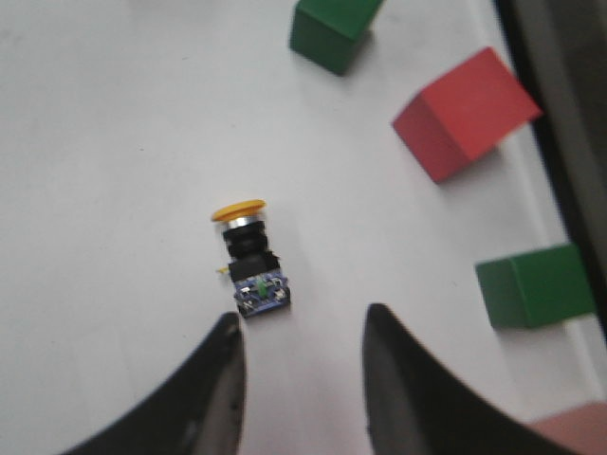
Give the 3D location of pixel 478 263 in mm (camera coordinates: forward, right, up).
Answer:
(349, 132, -35)

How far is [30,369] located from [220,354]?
0.904 ft

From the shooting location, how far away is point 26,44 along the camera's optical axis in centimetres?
33.6

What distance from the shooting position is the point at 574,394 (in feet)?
1.12

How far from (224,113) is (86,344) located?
0.18 m

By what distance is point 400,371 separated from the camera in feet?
0.27

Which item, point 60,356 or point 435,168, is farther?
point 435,168

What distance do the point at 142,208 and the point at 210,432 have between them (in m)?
0.28

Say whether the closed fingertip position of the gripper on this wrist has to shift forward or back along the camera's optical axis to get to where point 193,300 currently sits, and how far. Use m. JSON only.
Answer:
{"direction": "forward", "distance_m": 0.206}

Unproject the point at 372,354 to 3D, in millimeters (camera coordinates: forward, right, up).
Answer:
(94, 14, -28)

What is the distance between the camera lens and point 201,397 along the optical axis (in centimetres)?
7.6

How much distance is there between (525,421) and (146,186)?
12.46 inches

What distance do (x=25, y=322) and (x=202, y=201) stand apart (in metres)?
0.14

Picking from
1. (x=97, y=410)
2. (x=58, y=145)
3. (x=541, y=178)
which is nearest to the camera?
(x=97, y=410)

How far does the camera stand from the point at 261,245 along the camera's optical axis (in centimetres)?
30.2

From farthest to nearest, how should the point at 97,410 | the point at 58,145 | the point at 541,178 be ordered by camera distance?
the point at 541,178 → the point at 58,145 → the point at 97,410

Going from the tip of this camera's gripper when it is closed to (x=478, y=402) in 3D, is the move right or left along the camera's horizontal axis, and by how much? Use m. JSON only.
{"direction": "right", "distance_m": 0.024}

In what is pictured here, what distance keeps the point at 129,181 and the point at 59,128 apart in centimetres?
6.1

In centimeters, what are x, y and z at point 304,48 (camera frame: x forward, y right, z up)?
(35.0, 0.3, 12.5)

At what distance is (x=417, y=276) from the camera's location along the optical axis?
1.126 feet

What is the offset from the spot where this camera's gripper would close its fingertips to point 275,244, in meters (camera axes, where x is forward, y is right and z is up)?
(0.219, -0.021, 0.012)

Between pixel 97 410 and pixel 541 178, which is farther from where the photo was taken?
pixel 541 178

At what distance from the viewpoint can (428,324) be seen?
338 mm

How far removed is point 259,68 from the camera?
13.97 inches

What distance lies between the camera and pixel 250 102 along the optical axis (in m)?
0.35

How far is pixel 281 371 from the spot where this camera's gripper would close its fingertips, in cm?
21.8
